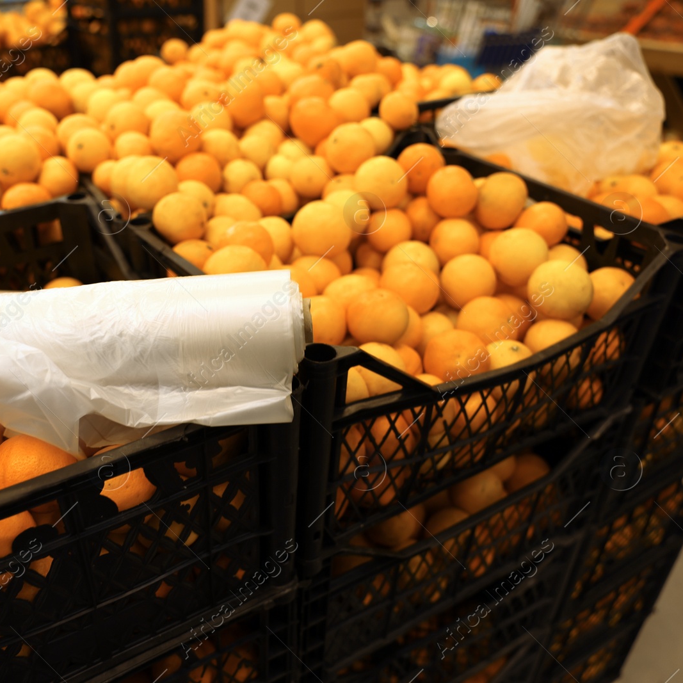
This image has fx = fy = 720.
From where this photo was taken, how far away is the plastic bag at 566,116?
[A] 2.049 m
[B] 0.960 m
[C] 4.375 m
B
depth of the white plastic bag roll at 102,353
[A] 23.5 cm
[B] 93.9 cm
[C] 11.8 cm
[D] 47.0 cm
D
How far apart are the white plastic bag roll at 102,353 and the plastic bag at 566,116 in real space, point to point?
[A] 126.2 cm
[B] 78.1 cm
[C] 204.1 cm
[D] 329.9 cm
B
